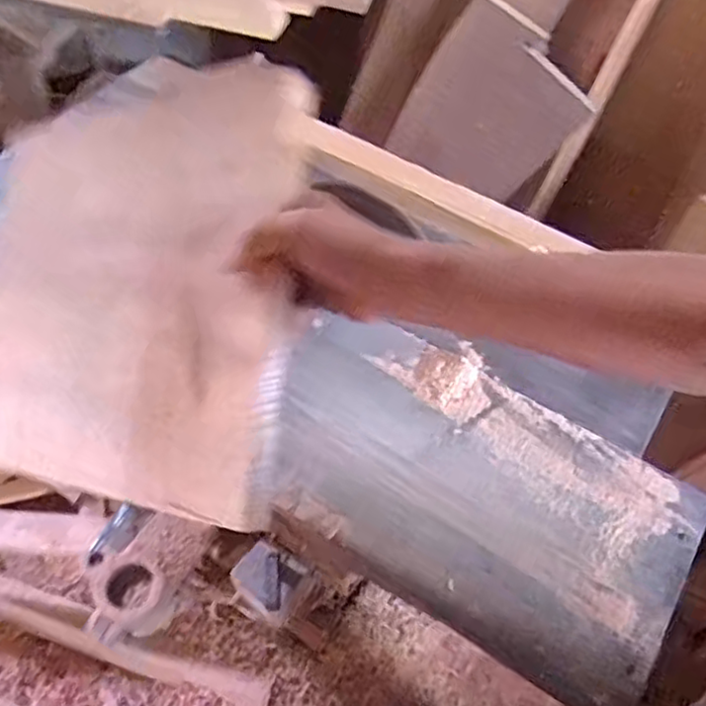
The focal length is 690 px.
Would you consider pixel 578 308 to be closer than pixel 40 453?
Yes

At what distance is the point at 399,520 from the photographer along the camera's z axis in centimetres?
68.9

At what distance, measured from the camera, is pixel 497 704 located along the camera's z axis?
1137 mm

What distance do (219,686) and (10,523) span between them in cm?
41.6

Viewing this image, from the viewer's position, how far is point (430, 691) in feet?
3.714

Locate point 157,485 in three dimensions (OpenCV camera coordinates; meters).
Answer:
(-0.137, 0.093, 0.483)

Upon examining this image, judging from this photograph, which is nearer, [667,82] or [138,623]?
[138,623]

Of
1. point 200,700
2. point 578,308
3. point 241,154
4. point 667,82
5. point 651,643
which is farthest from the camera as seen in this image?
point 200,700

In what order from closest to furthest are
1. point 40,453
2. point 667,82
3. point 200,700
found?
point 40,453
point 667,82
point 200,700

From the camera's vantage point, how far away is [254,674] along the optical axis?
1.083 meters

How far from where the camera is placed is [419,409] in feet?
2.498

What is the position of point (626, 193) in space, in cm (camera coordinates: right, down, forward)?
(43.2, -25.2, 109.3)

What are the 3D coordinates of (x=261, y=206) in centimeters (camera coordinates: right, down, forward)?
(-6.0, -9.6, 45.2)

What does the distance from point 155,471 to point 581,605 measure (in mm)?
420

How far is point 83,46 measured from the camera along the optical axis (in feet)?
4.686

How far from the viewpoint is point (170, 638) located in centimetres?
109.9

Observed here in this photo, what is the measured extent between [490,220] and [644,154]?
0.339m

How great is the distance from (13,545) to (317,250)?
0.883 metres

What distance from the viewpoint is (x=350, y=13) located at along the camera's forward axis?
1.235 m

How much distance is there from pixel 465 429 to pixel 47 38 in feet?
4.068

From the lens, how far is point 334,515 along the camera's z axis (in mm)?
683

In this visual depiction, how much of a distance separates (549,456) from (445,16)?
2.735ft

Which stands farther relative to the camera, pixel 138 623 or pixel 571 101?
pixel 571 101
